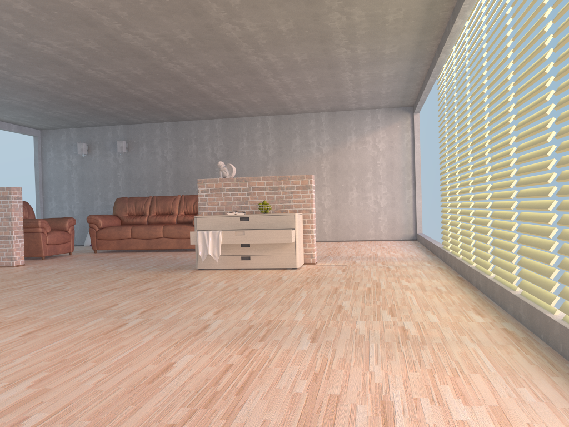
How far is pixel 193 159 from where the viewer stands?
985 centimetres

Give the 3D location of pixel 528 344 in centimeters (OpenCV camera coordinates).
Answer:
(114, 62, 231)

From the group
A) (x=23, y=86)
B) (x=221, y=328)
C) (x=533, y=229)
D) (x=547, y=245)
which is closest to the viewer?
(x=547, y=245)

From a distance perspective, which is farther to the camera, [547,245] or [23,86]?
[23,86]

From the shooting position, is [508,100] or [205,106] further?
[205,106]

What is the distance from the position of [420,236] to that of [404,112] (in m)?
2.36

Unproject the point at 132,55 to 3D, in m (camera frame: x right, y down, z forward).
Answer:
(-1.74, -1.81, 5.65)

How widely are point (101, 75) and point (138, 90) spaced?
89 centimetres

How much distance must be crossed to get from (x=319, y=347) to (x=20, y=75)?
5.84 metres

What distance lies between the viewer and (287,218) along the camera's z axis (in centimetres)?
537

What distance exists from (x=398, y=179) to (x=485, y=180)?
5.63 meters

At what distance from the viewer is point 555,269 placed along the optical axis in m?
2.32

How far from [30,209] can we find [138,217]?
1725 mm

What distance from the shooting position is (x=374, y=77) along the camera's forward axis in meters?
6.90

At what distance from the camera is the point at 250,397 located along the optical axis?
177 cm

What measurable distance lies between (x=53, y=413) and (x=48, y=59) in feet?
16.7

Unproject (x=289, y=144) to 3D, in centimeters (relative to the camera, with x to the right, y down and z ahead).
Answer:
(10, -133, 951)

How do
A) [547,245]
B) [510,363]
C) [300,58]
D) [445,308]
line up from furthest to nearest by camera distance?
1. [300,58]
2. [445,308]
3. [547,245]
4. [510,363]

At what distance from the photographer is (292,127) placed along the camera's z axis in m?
9.50

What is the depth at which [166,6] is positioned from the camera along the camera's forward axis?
4327 millimetres

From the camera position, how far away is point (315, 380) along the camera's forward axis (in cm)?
192

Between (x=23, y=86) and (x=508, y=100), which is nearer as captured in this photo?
(x=508, y=100)

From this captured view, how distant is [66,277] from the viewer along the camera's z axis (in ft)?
17.4
